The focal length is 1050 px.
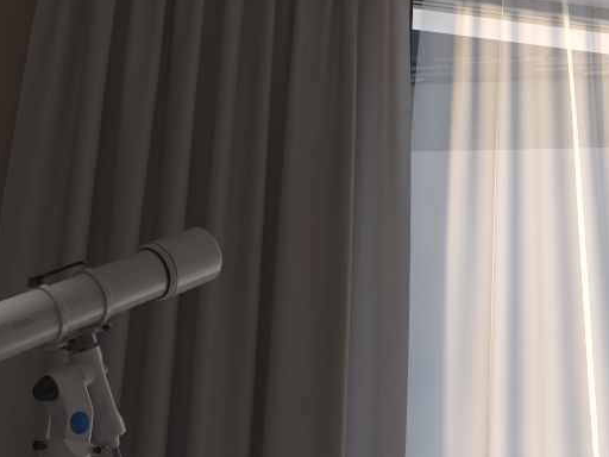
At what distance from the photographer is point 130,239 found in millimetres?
2594

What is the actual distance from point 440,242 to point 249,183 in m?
0.54

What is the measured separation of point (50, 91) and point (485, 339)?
1303 millimetres

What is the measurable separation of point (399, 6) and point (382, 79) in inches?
10.5

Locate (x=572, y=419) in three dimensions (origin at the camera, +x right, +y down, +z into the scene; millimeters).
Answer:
(693, 494, 2686)

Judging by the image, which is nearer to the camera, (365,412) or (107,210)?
(365,412)

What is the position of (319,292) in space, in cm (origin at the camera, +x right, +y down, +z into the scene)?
(4, 16, 263)

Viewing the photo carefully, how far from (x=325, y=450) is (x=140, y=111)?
985mm

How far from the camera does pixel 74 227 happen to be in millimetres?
2589

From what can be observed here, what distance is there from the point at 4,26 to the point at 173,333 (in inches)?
40.0

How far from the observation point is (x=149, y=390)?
8.13 feet

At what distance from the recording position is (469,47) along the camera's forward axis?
3032 mm

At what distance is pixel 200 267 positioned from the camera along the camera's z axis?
2134 mm

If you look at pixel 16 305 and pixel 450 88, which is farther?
pixel 450 88

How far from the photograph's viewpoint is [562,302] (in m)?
2.80

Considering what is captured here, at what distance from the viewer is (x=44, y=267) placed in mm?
2635

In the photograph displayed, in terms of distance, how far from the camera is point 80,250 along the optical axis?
2.58m

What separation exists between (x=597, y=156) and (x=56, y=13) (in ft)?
5.09

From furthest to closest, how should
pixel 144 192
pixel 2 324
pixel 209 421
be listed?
pixel 144 192 > pixel 209 421 > pixel 2 324

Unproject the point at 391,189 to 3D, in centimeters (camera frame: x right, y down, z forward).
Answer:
(23, -10, 278)

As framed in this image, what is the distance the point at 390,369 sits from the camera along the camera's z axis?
261cm

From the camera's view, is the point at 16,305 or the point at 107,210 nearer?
the point at 16,305

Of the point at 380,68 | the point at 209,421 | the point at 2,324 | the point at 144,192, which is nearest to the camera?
the point at 2,324
